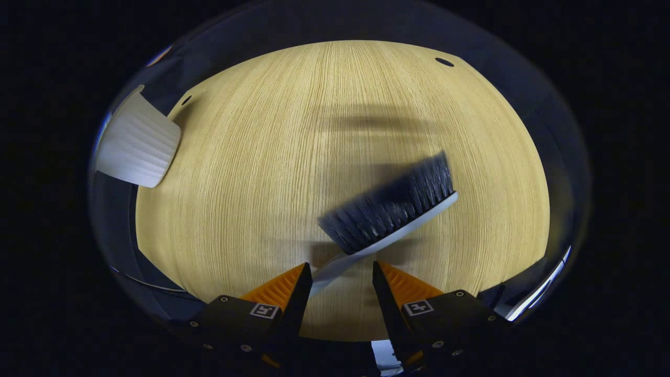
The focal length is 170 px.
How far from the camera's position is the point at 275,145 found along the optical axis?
20.8cm

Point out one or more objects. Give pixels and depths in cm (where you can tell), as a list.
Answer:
- small broom (390, 209)
- wooden table (250, 173): 20.1 cm

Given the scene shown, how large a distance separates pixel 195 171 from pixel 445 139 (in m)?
0.411

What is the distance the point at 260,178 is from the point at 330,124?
0.123 metres

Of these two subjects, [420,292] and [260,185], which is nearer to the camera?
[420,292]

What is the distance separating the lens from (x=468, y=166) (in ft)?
0.611

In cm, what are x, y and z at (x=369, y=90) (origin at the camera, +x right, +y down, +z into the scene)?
(5.6, -19.0, 22.5)

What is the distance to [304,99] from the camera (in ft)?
0.746

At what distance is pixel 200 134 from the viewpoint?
0.774ft

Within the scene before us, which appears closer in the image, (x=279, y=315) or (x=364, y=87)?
(x=279, y=315)

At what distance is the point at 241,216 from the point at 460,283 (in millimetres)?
315

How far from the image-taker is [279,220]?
7.26 inches

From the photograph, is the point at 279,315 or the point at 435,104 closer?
the point at 279,315

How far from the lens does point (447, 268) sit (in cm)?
15.8

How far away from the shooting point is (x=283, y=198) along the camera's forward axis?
190 millimetres

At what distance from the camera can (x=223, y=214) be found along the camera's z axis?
19.2 cm

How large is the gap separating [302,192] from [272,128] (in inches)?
4.88

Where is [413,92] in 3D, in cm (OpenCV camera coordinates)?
(13.6, -20.1, 22.3)
